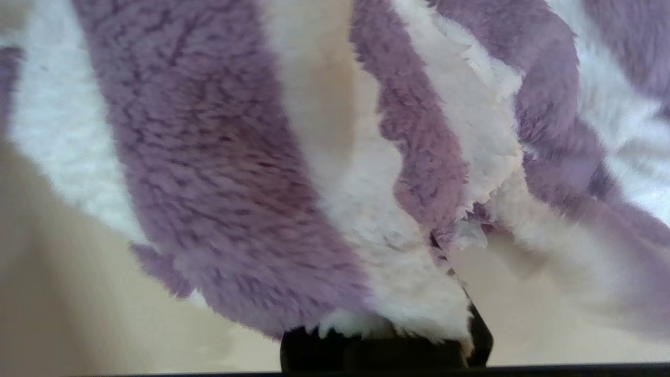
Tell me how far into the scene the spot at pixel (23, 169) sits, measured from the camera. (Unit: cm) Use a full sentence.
Along the camera's viewing axis, the spot at pixel (23, 169) is 13.3 cm out.
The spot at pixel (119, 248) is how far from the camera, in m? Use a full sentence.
From the viewpoint of this photo, the spot at pixel (119, 248) is 0.147 m away.
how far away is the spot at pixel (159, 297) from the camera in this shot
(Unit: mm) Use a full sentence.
The spot at pixel (159, 297) lies at roughly 156 mm from the camera.
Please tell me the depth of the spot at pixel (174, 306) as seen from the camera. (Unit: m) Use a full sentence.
The camera sees the spot at pixel (174, 306) at a depth of 0.158 m.
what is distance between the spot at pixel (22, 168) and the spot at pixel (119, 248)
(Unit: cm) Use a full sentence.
A straight line from the spot at pixel (22, 168) to the spot at pixel (119, 248) would be 4.8 cm long.
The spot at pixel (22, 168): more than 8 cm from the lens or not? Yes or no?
yes
